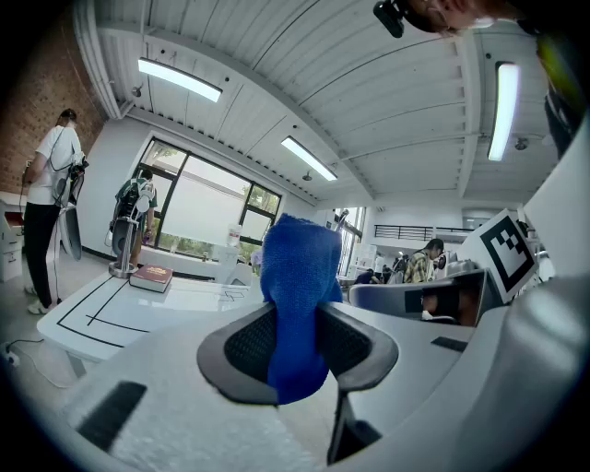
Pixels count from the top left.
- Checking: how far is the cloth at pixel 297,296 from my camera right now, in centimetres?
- ~9.6 centimetres
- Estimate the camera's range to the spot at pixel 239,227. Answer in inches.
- ~111.2 inches
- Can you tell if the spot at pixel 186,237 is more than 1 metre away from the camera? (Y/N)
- Y
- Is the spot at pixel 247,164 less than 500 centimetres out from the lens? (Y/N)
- Y
